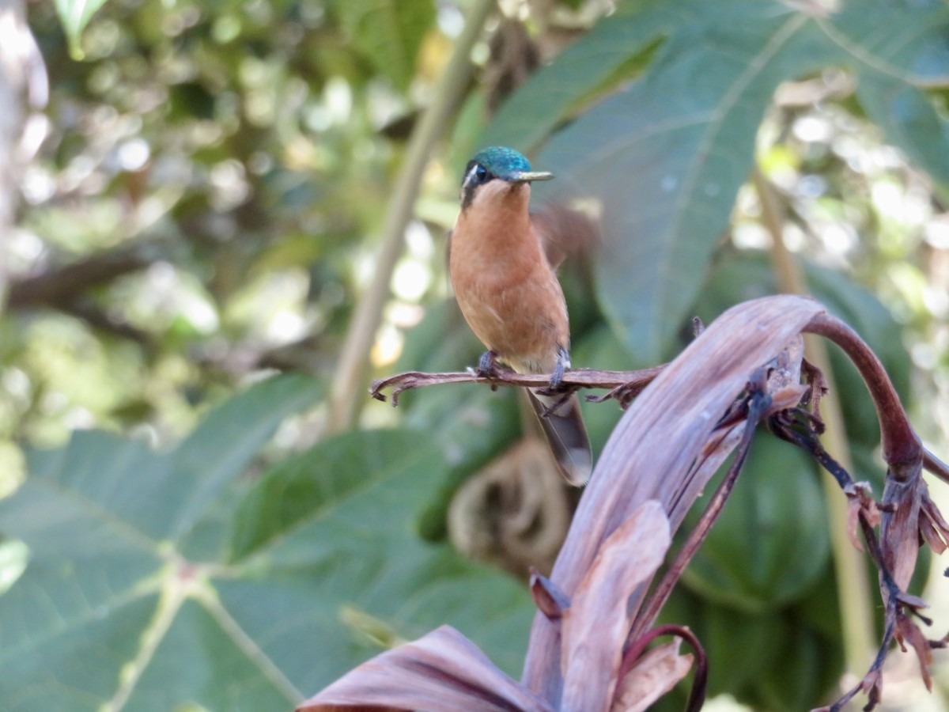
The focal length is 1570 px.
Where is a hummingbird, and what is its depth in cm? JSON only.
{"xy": [516, 294], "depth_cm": 40.8}
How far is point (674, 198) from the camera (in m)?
0.487
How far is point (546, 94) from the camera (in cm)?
55.5
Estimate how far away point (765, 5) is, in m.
0.567
